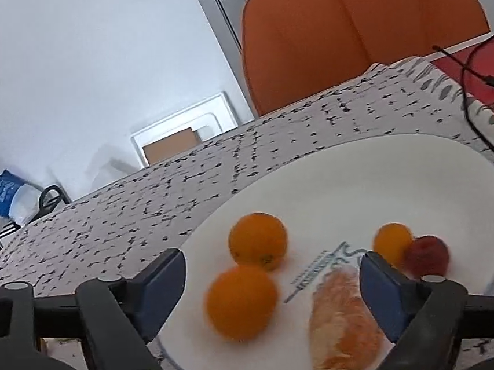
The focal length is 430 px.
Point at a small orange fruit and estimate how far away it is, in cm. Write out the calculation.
Position in the image: (259, 236)
Endpoints: (229, 233), (286, 246)
Span in the image = √((286 - 229)² + (246 - 233)²) = 58 px
Physical span ≈ 3.7 cm
Distance = focal length × physical span / span in the image = 430 × 3.7 / 58 = 27.4 cm
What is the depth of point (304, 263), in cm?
26.6
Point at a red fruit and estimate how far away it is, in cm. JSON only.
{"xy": [426, 257], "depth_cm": 19.9}
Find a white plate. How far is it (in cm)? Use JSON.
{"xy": [333, 197], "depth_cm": 29.8}
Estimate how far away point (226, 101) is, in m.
1.79
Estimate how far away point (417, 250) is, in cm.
20.3
